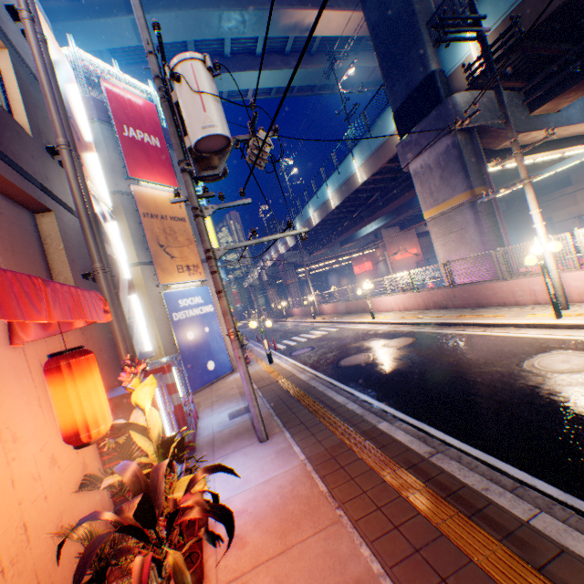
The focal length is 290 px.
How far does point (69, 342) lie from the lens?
171 inches

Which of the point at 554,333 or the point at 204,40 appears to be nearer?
the point at 554,333

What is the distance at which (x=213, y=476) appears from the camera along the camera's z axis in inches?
212

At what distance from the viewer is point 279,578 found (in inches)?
119

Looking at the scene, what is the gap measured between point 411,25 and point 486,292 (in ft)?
42.4

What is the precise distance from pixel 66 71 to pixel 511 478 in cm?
1303

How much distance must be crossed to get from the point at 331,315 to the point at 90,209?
897 inches

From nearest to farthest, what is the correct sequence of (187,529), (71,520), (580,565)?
(580,565) → (71,520) → (187,529)

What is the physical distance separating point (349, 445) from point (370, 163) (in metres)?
19.5

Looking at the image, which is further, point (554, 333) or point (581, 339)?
point (554, 333)

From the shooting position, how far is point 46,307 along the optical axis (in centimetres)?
208

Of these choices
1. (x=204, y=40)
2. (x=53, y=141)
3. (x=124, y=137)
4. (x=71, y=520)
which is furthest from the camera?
(x=204, y=40)

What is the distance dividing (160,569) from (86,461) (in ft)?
5.88

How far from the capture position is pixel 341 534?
11.0 feet

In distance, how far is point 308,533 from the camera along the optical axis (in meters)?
3.49

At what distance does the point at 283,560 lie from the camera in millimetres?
3230

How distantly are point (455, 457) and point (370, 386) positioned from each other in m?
3.72

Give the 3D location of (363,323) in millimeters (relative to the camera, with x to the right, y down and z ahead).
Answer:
(4477, 1968, 18250)

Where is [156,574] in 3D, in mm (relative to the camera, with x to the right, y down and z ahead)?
(-1550, 3230, 3340)

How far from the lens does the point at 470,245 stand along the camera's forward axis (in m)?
13.9

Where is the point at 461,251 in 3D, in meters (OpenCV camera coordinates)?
(8.41, -2.02, 14.50)

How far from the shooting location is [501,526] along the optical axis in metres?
2.90

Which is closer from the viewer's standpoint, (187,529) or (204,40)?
(187,529)
